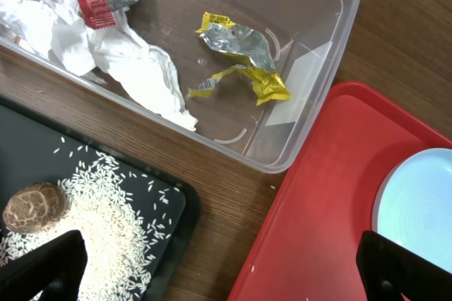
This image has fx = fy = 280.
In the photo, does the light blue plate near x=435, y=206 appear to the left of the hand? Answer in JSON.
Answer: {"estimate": false}
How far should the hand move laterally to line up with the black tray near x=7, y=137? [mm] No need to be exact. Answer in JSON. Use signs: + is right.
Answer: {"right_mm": -201}
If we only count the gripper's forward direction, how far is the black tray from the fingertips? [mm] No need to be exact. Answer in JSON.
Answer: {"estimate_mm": 164}
